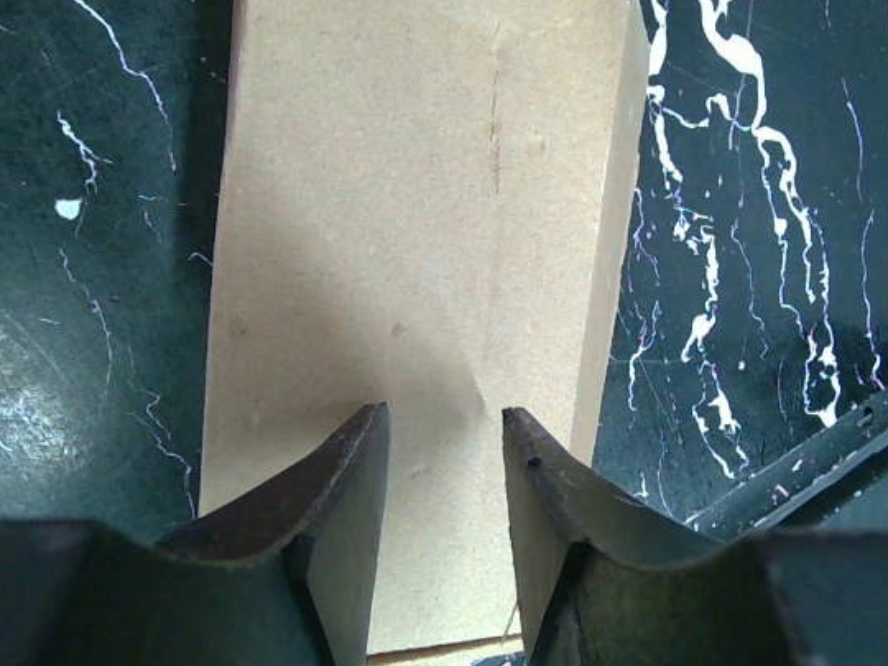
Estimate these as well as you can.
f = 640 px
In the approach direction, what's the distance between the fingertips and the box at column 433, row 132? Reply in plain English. Along the gripper's pointing direction, the box lies ahead of the fingertips by 0.047 m.
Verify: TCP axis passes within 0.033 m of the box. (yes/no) No.
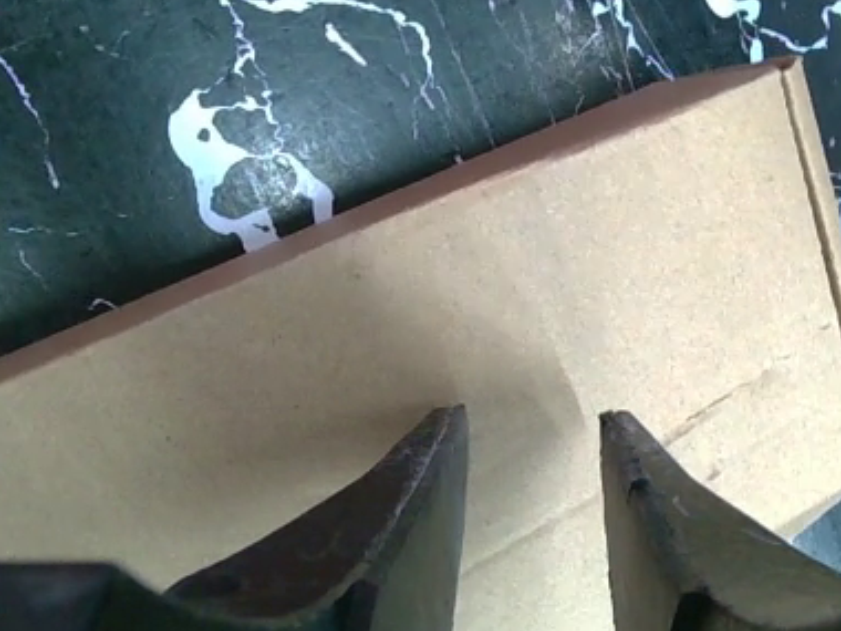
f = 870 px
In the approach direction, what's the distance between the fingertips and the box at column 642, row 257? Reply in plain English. Along the gripper's pointing direction, the box lies ahead of the fingertips by 0.030 m.
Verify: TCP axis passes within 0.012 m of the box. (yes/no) No.
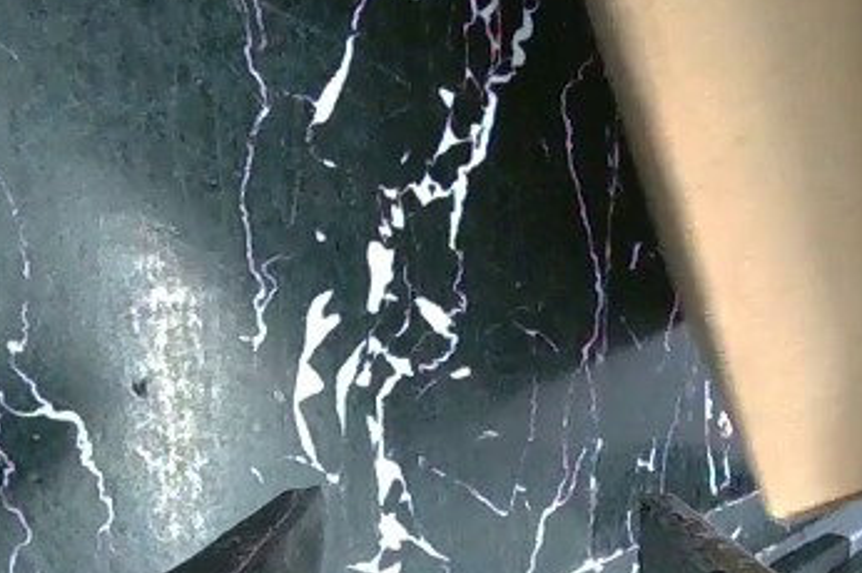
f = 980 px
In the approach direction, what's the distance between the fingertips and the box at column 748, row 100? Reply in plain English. Along the gripper's pointing direction, the box lies ahead of the fingertips by 0.083 m.
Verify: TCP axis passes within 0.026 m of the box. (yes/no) No.
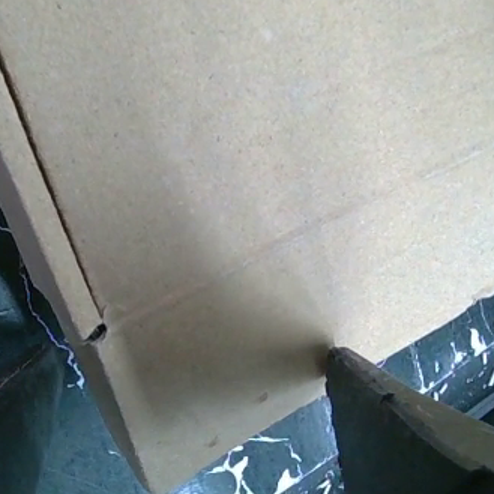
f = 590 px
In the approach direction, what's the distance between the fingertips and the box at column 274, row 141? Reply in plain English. Along the gripper's pointing direction, the box lies ahead of the fingertips by 0.019 m.
